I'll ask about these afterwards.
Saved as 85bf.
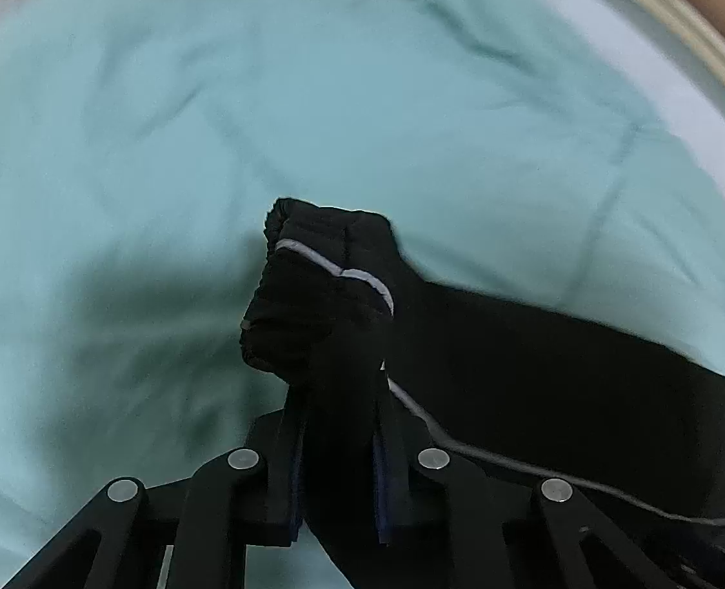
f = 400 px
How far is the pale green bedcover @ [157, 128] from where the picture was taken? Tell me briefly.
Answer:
Looks like 185 mm.
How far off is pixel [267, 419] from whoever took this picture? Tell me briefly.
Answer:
Looks like 94 mm.
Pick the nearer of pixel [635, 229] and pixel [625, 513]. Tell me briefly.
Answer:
Should be pixel [625, 513].
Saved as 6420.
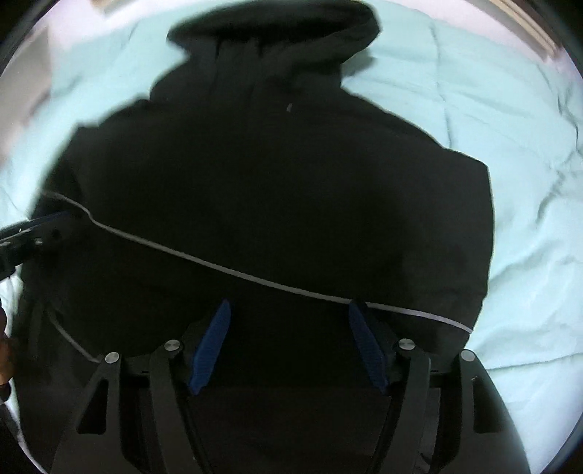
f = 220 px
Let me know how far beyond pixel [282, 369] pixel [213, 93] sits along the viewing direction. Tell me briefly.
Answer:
Around 54 mm, I think.
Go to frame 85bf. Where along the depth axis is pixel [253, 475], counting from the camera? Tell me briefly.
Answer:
74 mm.
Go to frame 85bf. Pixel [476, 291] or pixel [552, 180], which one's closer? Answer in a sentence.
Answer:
Pixel [476, 291] is closer.
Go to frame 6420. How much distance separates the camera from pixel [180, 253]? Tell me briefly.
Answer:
Around 133 mm.
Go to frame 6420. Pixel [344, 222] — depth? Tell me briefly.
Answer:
Close to 134 mm.
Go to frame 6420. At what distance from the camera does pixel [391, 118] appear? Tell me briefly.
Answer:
Around 157 mm.
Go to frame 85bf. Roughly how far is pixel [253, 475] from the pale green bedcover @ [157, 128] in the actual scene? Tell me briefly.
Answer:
Somewhere around 192 mm.
